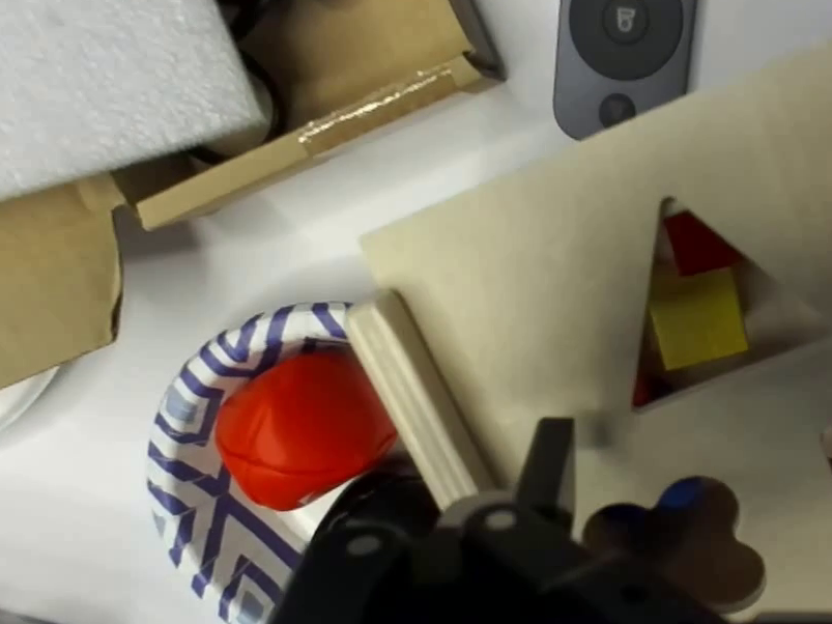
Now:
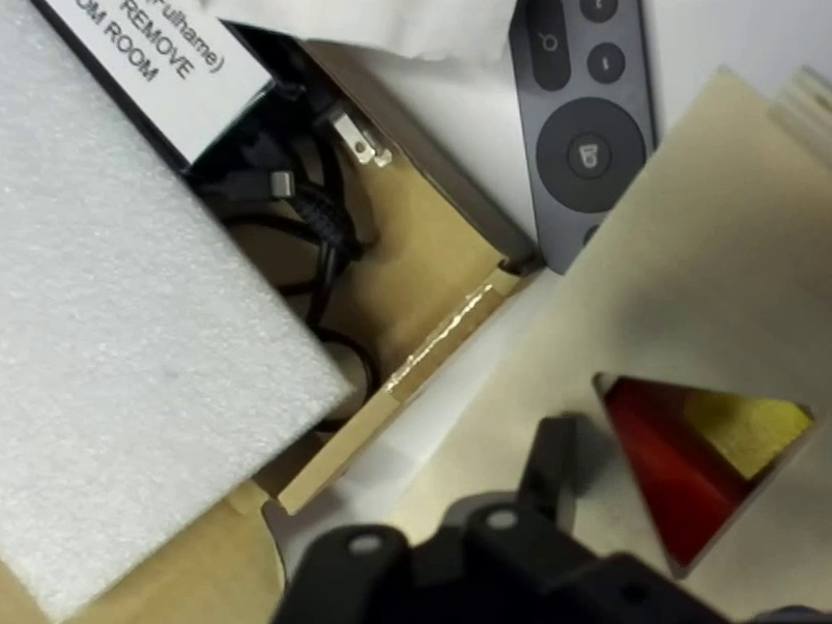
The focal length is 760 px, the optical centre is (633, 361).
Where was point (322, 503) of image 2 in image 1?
[176, 235]
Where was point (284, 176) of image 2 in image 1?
out of view
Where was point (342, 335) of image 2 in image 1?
[260, 66]
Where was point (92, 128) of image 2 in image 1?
out of view
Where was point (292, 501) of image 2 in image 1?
[151, 215]
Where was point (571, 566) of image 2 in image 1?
on the gripper
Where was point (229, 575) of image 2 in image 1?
[55, 267]
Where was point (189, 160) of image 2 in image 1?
out of view
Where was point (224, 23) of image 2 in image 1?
out of view
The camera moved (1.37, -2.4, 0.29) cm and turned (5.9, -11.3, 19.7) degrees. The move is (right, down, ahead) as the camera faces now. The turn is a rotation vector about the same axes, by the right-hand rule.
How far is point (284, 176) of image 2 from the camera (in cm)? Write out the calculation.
Match in image 1: out of view, so can't triangulate
Estimated depth ~ 24.3 cm
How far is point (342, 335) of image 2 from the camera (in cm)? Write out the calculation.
Match in image 1: (260, 66)
Lens distortion: small
With the camera's turn undone = (260, 66) rotated by (-5.9, 11.3, -19.7) degrees = (381, 274)
Shift in y = 274 - 335 = -61 px
Pixels from centre = 274 - 361 = -87 px
Depth = (focal length * move down - pixels from centre * move ahead) / shift = (760 * (-2.4) - (-87) * 0.29) / (-61) = (-1824 - (-25.23)) / (-61) = -1798.77 / (-61) = 29.5 cm
